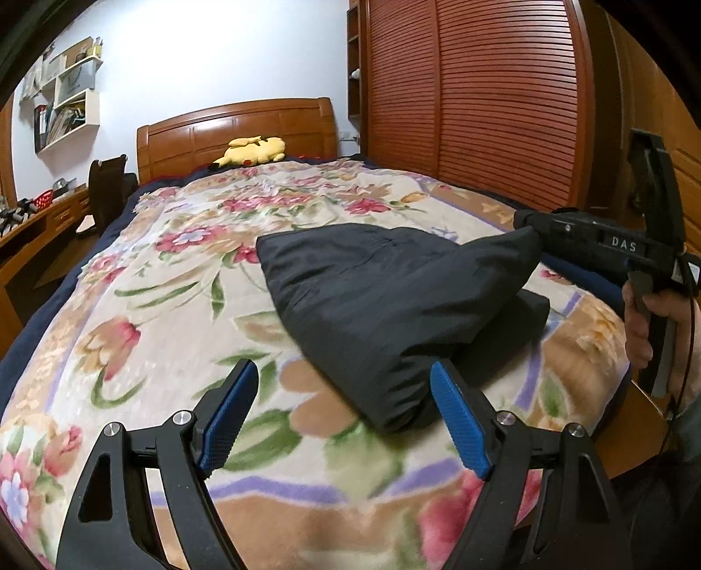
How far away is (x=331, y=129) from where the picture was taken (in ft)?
5.612

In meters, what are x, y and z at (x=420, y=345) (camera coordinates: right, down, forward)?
(0.053, 0.034, 0.182)

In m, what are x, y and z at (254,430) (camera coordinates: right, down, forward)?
(-0.080, 0.119, 0.211)

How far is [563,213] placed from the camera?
41.1 cm

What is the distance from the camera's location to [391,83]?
1158 millimetres

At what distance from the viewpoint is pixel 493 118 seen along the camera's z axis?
0.720m

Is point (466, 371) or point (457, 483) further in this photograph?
point (466, 371)

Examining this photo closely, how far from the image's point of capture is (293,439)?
0.670 feet

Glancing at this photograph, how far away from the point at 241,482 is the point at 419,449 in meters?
0.144

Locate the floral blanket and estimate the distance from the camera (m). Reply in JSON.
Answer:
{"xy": [167, 316], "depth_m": 0.351}

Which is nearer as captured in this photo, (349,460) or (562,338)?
(349,460)

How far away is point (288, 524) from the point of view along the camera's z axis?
0.448 ft

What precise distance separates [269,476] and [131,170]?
6.669ft

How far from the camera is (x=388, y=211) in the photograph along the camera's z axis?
2.273 feet

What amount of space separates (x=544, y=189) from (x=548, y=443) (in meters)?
0.911

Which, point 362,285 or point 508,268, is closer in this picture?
point 508,268

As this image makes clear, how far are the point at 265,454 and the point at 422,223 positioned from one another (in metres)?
0.584

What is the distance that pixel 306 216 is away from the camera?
0.687m
